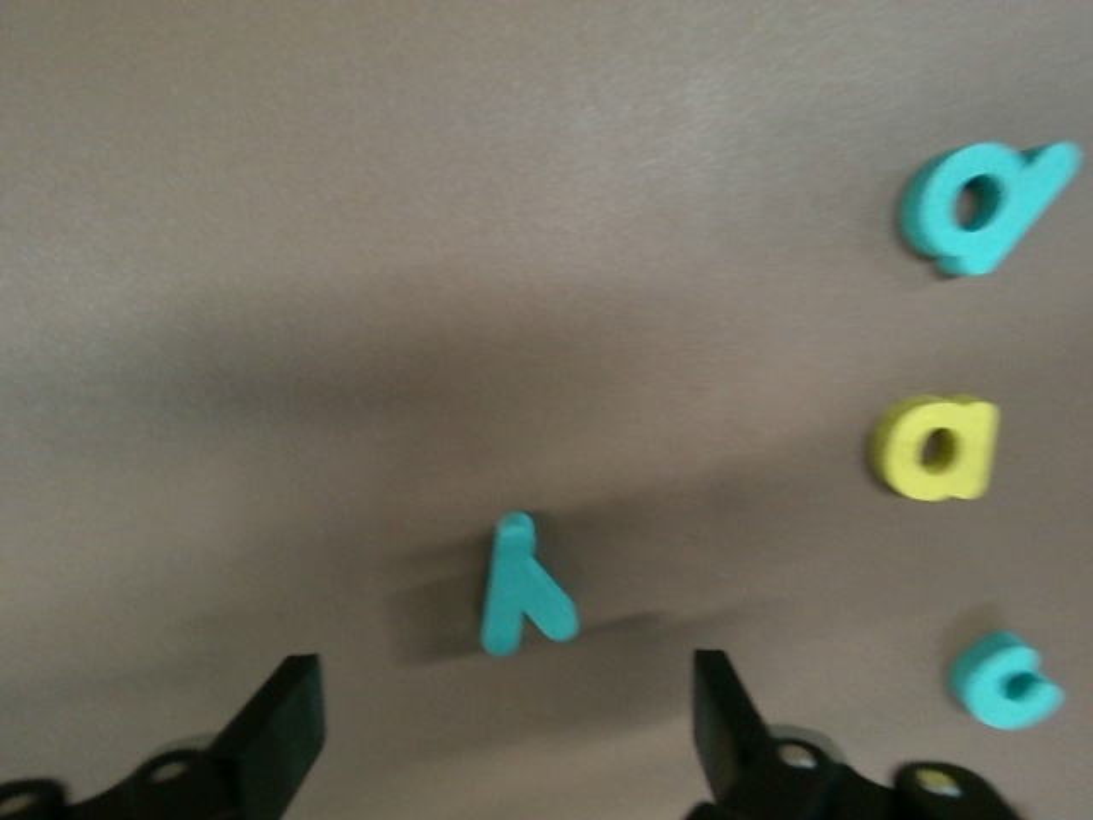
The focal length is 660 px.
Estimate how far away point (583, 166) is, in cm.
14.2
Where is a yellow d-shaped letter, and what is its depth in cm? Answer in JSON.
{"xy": [931, 443], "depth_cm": 16.0}
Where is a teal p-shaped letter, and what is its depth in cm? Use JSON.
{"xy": [1015, 183], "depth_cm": 14.0}
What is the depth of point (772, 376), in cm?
15.5
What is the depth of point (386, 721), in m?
0.175
